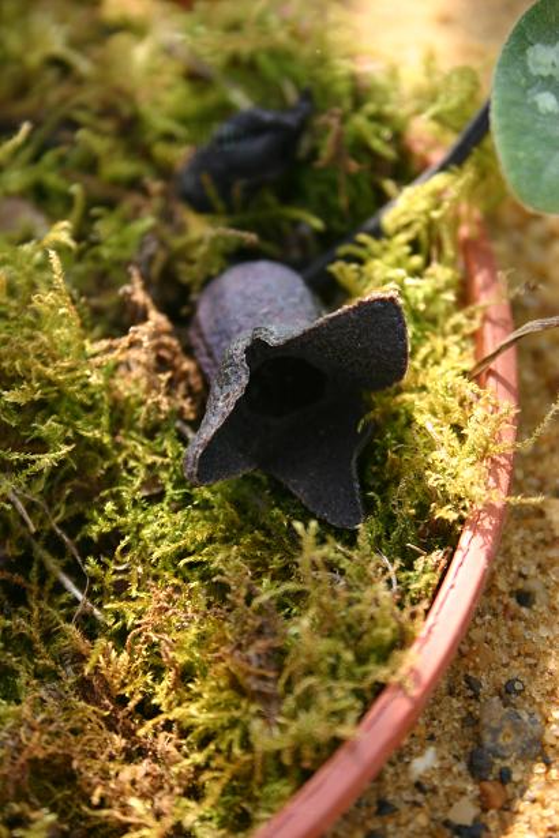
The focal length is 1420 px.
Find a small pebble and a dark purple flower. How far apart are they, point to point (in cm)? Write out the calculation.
Small pebble: pixel (510, 732), depth ≈ 17.1 cm
Dark purple flower: pixel (291, 384), depth ≈ 18.4 cm
Gap across the image ≈ 5.0 cm
Depth gap = 18.4 - 17.1 = 1.3 cm
Total distance = √(gap across the image² + depth gap²) = √(5.0² + 1.3²) = 5.2 cm
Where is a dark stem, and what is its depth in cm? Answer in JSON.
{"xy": [376, 220], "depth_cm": 20.4}
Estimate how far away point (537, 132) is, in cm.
17.8
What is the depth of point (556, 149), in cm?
17.7
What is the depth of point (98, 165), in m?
0.228
